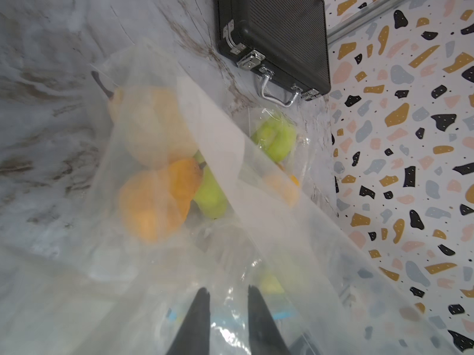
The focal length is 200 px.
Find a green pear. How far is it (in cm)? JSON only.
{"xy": [273, 137], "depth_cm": 29.8}
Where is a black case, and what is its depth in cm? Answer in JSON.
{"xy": [279, 28], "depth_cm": 32.0}
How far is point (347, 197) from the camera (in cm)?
62.8
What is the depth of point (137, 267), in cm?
21.5
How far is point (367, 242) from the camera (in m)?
0.596
